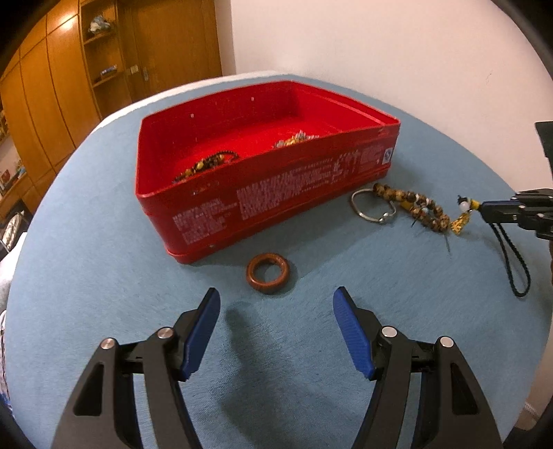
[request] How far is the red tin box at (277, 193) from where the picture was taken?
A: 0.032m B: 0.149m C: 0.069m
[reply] B
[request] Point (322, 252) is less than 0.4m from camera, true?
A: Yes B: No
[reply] A
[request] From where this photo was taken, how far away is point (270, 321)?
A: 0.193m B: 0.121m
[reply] B
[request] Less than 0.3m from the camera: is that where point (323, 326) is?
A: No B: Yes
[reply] B
